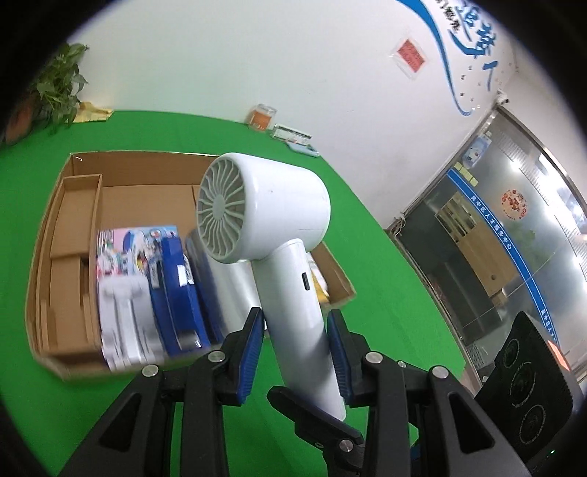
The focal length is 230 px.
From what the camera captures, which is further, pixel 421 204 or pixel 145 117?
pixel 421 204

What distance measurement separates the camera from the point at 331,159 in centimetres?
119.4

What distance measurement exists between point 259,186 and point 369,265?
0.515 metres

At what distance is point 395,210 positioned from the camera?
84.90 inches

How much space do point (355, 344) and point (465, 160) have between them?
8.331 ft

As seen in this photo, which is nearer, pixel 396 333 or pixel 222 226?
pixel 222 226

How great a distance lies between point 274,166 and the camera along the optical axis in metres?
0.095

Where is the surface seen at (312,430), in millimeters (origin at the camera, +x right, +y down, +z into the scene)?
(8, 85, 83)

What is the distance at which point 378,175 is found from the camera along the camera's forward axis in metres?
1.516

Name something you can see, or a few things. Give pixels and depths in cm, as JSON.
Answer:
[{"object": "white hair dryer", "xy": [264, 206], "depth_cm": 8.6}]

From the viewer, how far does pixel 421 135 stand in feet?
4.249

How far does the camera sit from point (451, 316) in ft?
6.494

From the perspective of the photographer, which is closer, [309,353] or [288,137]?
[309,353]

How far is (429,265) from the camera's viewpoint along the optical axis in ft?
7.243

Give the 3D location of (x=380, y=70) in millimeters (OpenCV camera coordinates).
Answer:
(419, -883, 760)

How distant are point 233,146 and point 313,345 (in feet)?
2.222

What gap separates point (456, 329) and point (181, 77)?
296.5 centimetres

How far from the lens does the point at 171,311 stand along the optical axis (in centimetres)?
19.7
